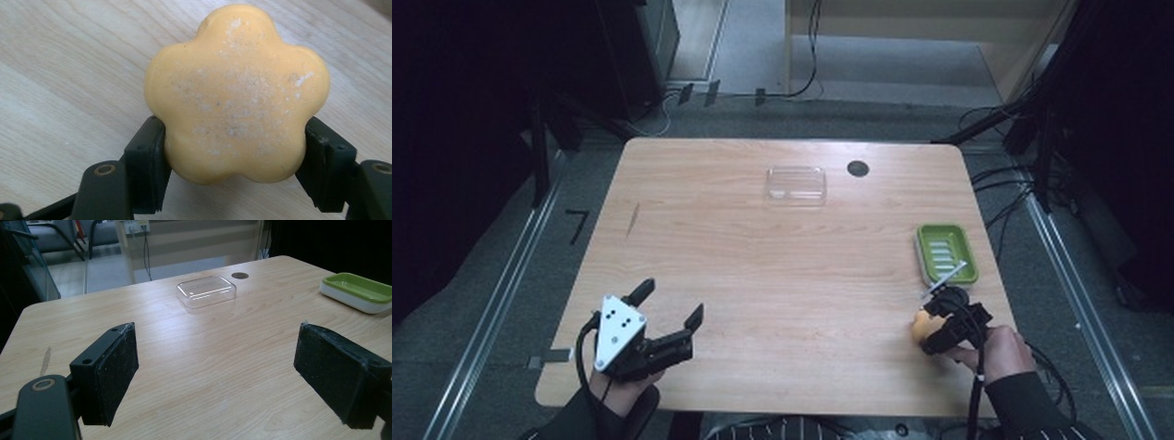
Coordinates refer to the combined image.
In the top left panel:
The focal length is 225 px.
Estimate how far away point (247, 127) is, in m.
0.073
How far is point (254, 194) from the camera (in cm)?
12.8
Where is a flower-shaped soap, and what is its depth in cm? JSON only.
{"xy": [237, 93], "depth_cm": 7.1}
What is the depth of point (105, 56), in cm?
11.1
